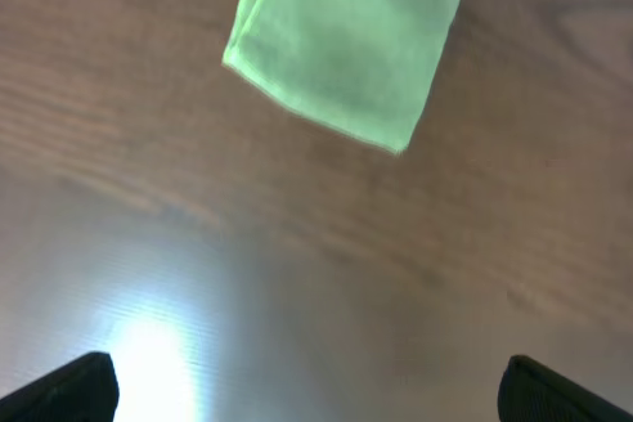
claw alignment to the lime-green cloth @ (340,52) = Right: 2.5 cm, then up: 5.4 cm
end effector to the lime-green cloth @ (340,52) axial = 24.7 cm
